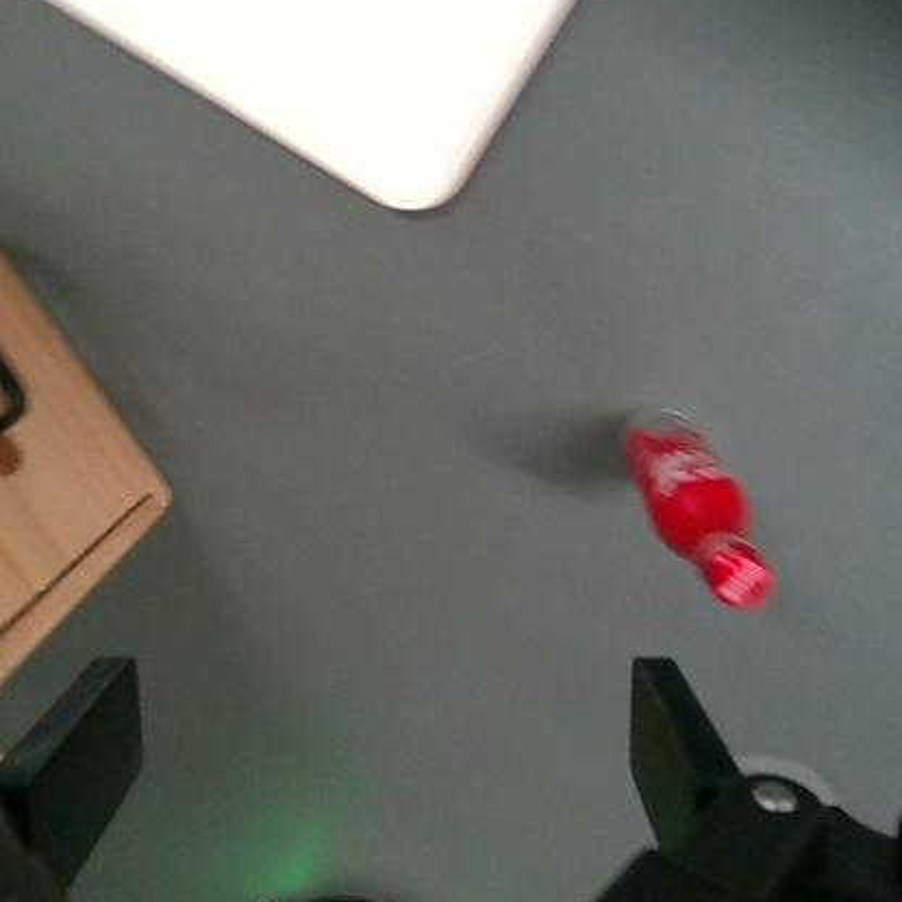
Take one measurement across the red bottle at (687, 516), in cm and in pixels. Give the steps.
Real span: about 5.1 cm
Endpoints: (660, 537), (735, 481)
Apparent span = sqrt((735 - 660)^2 + (537 - 481)^2) = 94 px
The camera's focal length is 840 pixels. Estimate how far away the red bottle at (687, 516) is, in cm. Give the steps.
Distance = focal length * real span / apparent span = 840 * 5.1 / 94 = 45.6 cm
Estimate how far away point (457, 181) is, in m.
0.525
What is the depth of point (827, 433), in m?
0.557
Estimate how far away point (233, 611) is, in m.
0.623
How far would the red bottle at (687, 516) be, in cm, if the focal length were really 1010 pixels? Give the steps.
Distance = focal length * real span / apparent span = 1010 * 5.1 / 94 = 54.8 cm
